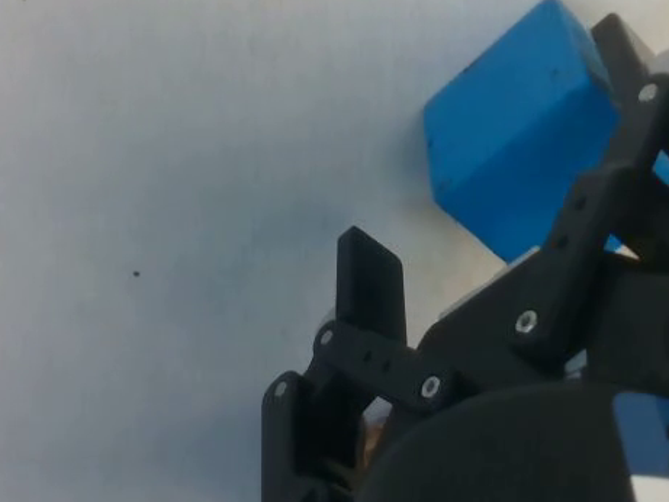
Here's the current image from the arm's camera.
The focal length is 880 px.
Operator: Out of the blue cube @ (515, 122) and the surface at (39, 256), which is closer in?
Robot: Pretty sure it's the blue cube @ (515, 122).
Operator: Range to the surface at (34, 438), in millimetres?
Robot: It's roughly 368 mm from the lens.
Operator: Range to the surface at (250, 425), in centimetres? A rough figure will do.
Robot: Approximately 36 cm.
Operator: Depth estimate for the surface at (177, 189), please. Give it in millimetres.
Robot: Maybe 290 mm.
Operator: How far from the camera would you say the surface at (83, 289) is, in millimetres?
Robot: 317 mm from the camera.
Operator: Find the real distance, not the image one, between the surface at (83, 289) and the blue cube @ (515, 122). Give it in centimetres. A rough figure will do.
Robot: Just about 17 cm.
